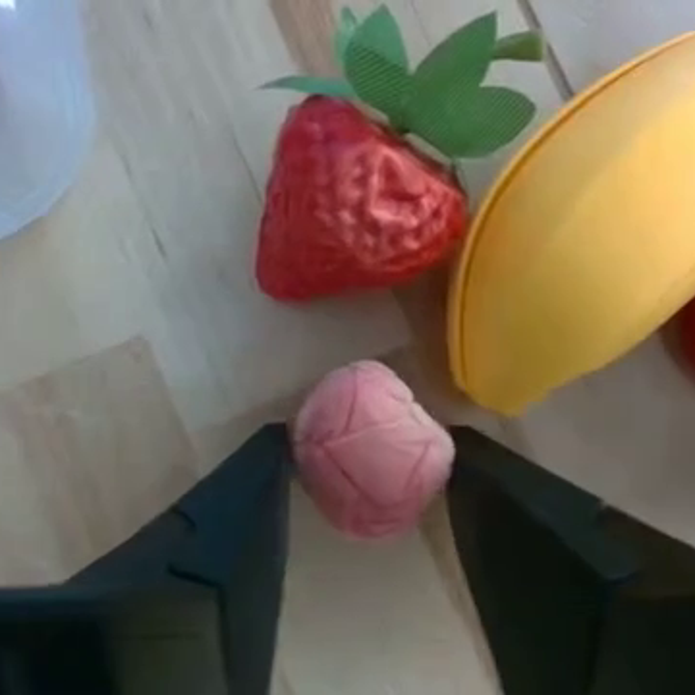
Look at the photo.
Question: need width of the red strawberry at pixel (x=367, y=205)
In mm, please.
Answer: 30 millimetres

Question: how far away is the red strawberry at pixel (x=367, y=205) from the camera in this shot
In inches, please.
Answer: 3.4 inches

